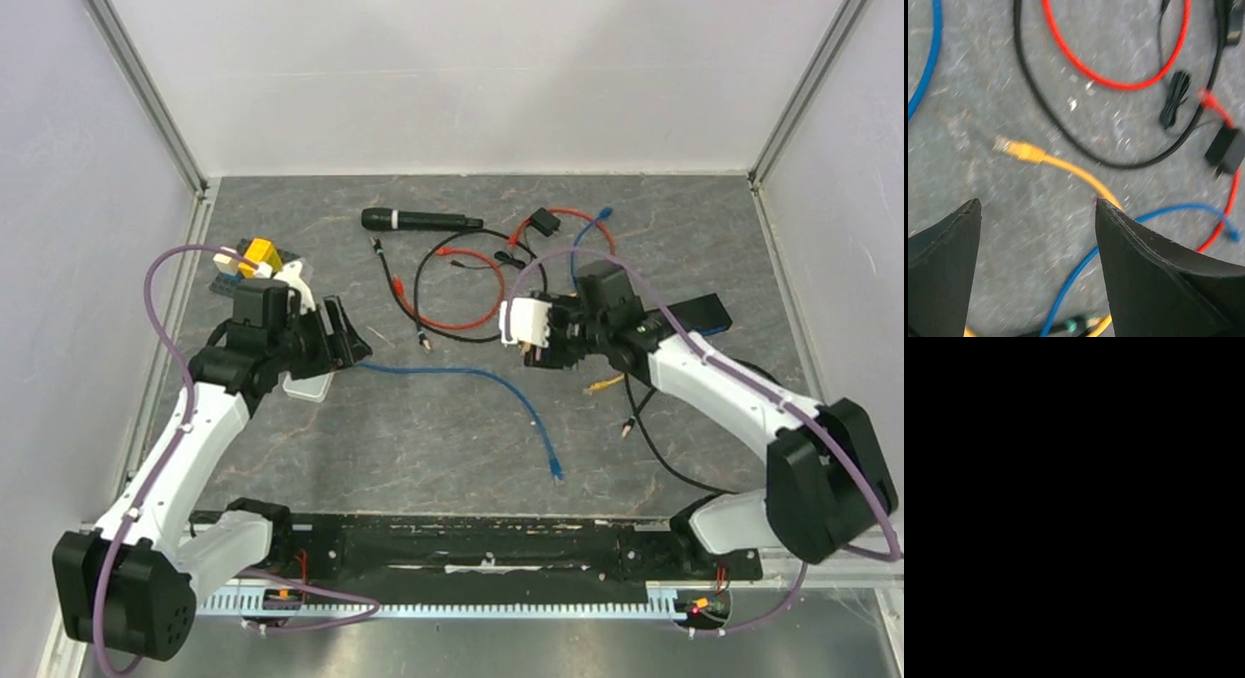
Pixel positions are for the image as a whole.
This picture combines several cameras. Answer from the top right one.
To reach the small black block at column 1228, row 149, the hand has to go right.
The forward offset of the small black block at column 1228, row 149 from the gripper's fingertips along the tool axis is 16.0 cm.
